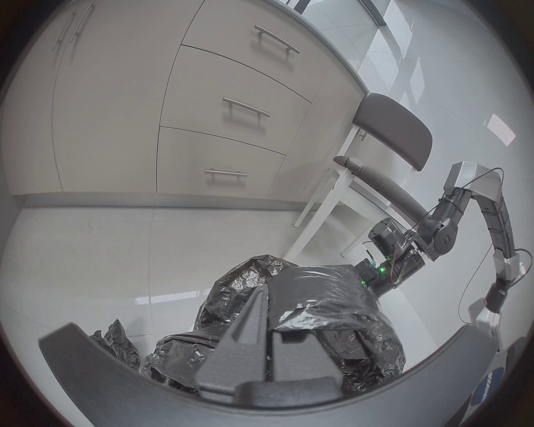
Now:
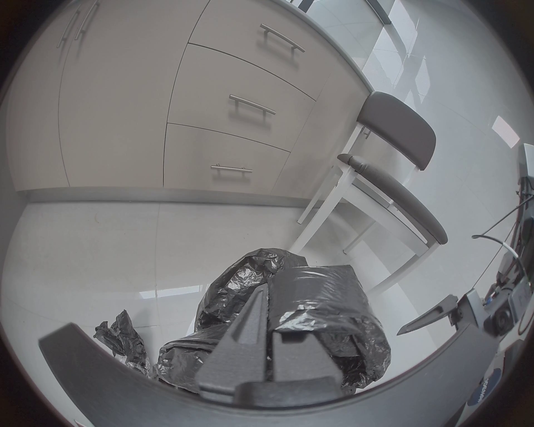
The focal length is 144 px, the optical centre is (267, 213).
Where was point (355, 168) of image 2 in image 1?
[351, 170]
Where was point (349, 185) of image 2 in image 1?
[346, 187]
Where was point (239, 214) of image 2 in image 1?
[234, 219]
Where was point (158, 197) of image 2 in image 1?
[152, 202]
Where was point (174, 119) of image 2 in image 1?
[166, 122]
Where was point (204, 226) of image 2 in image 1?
[198, 231]
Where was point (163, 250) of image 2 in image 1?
[156, 257]
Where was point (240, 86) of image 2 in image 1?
[234, 88]
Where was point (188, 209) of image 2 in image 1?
[183, 214]
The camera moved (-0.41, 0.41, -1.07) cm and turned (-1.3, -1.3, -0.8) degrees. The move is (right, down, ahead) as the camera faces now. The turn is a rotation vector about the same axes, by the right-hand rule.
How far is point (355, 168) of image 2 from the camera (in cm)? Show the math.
In image 1: (351, 170)
Lens distortion: too large to triangulate
Estimated depth ≈ 26.9 cm
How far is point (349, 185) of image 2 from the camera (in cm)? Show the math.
In image 1: (346, 187)
Lens distortion: too large to triangulate
Estimated depth ≈ 29.7 cm
